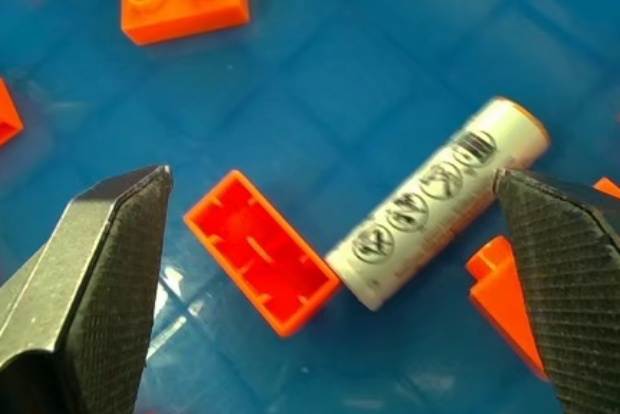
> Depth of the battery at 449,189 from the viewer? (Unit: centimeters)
11.0 cm.
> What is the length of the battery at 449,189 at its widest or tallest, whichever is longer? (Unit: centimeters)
4.9 cm.
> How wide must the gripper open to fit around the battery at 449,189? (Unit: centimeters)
1.4 cm.
